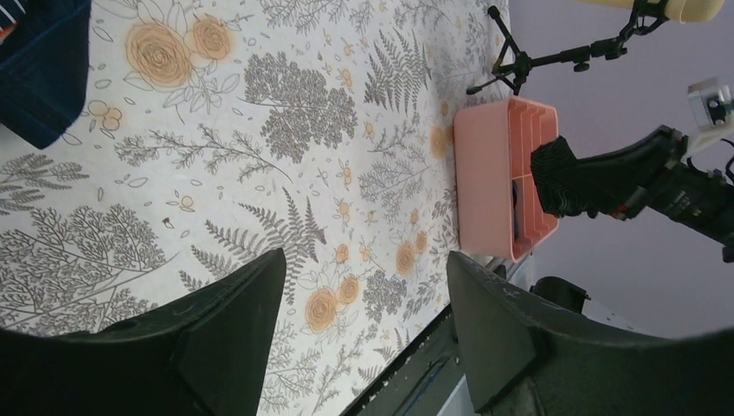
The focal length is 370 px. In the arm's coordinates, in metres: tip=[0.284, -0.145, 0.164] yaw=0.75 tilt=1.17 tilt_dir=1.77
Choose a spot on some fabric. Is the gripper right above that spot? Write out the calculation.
Fabric: at (258, 139)
Spot straight below the gripper: (183, 243)
Offset right in the image ≈ 0.056 m
Offset up in the image ≈ 0.079 m
Image right, in the arm's axes = (cos(yaw), sin(yaw)) = (cos(0.75), sin(0.75)) = (0.732, 0.682)
Image up, in the arm's axes = (-sin(yaw), cos(yaw)) = (-0.682, 0.732)
Move = offset right · image right + offset up · image up = 0.056 · (0.732, 0.682) + 0.079 · (-0.682, 0.732) = (-0.013, 0.096) m
Goal = tip + move = (0.284, -0.145) + (-0.013, 0.096) = (0.271, -0.049) m
Length of the move = √((-0.013)² + 0.096²) = 0.097 m
Lined up (within 0.02 m)? 0.097 ≥ 0.02, so no
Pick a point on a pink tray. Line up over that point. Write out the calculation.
Pink tray: at (503, 129)
Spot straight below the gripper: (183, 243)
Offset right in the image ≈ 0.387 m
Offset up in the image ≈ 0.141 m
Image right, in the arm's axes = (cos(yaw), sin(yaw)) = (cos(0.75), sin(0.75)) = (0.732, 0.682)
Image up, in the arm's axes = (-sin(yaw), cos(yaw)) = (-0.682, 0.732)
Move = offset right · image right + offset up · image up = 0.387 · (0.732, 0.682) + 0.141 · (-0.682, 0.732) = (0.187, 0.367) m
Goal = tip + move = (0.284, -0.145) + (0.187, 0.367) = (0.471, 0.222) m
Length of the move = √(0.187² + 0.367²) = 0.412 m
Already lined up (within 0.02 m)? 0.412 ≥ 0.02, so no
